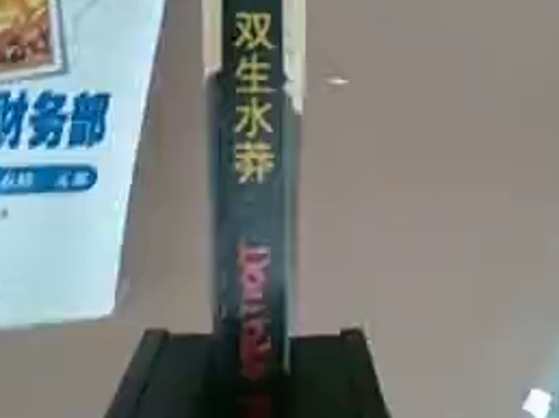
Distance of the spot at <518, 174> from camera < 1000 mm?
yes
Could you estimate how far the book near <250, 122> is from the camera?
126 mm
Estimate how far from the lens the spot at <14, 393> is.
525 mm
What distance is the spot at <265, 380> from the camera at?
132 mm
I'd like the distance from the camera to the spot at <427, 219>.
633 mm
